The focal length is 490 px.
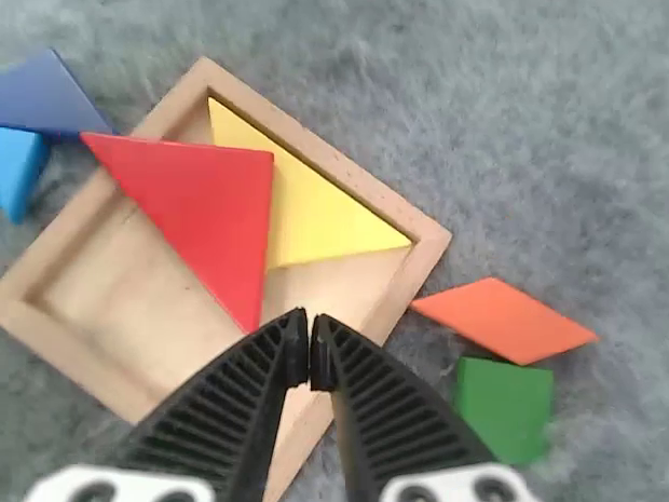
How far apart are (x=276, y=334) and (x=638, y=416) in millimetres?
164

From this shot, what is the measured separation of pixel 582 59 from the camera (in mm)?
222

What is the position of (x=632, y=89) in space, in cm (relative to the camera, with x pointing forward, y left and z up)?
(22.1, -13.8, 7.5)

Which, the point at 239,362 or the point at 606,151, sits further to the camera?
the point at 606,151

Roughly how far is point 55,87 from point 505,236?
18.5cm

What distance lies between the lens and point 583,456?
188mm

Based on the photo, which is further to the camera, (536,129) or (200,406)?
(536,129)

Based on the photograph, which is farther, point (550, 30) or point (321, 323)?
point (550, 30)

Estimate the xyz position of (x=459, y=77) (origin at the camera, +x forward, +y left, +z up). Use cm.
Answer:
(21.4, -5.5, 7.7)

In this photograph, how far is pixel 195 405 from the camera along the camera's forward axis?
0.296ft

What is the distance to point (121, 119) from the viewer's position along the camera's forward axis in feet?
0.64

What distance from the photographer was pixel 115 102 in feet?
0.64

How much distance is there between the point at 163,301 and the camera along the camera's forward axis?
0.18 m

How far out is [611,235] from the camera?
0.677ft

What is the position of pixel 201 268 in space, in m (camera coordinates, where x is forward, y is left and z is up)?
(0.171, 0.046, -0.006)

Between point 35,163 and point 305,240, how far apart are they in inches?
4.06

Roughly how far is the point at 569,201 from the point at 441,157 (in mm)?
58

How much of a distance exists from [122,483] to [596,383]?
0.18 m

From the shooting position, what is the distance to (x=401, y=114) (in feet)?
0.68

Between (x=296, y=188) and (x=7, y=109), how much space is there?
0.11 meters

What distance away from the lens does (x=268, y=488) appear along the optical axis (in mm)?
168

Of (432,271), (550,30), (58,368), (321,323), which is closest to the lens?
(321,323)

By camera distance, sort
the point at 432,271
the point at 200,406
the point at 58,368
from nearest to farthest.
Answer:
the point at 200,406, the point at 58,368, the point at 432,271
